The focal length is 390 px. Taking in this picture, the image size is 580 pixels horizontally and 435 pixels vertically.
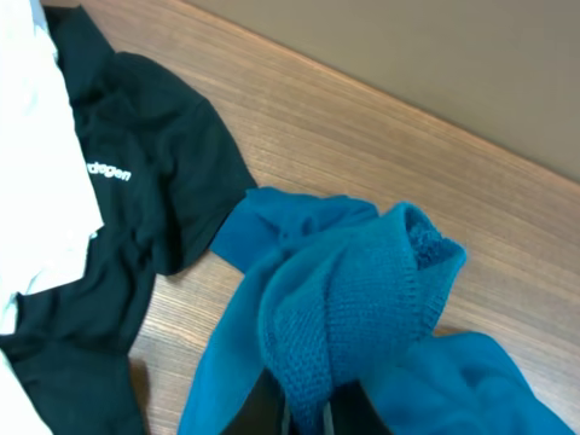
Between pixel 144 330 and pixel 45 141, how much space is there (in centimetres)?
20.8

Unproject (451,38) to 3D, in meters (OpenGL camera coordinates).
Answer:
(0.173, 0.193, -0.409)

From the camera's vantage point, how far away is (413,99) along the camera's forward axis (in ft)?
1.697

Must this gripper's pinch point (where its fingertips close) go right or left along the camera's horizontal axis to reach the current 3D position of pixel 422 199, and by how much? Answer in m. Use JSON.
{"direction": "right", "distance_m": 0.161}

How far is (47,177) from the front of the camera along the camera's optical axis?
38.8 centimetres

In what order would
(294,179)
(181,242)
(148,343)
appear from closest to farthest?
1. (148,343)
2. (181,242)
3. (294,179)

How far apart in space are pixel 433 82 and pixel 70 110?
41.2 cm

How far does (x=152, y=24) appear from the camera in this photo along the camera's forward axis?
48.7 cm

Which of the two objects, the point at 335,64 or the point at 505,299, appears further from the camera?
the point at 335,64

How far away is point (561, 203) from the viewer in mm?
522

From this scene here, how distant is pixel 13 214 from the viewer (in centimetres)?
36.9

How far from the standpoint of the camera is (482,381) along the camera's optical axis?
365mm

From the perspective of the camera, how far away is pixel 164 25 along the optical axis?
490 mm

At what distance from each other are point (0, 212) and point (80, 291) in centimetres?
10.0

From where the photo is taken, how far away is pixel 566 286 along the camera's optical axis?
1.580 ft

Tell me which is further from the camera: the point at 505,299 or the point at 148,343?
the point at 505,299

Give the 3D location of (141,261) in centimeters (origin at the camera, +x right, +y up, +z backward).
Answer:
(-14.2, -4.2, -38.5)

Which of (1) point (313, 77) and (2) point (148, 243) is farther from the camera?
(1) point (313, 77)

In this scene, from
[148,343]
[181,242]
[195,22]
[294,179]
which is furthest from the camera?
[195,22]

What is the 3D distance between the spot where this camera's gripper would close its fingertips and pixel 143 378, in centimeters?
32.4

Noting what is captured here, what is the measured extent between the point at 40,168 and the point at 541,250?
0.585 m

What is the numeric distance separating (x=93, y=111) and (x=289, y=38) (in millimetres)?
248

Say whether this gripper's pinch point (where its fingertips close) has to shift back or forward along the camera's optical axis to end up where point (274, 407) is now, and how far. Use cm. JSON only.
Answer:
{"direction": "back", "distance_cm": 3.3}

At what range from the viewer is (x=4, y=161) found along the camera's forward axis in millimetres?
377

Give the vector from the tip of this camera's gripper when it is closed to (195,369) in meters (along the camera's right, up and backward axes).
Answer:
(-0.094, -0.109, -0.280)

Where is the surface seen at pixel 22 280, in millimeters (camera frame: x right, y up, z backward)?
(-236, -56, -358)

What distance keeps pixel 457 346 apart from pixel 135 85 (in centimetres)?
43.8
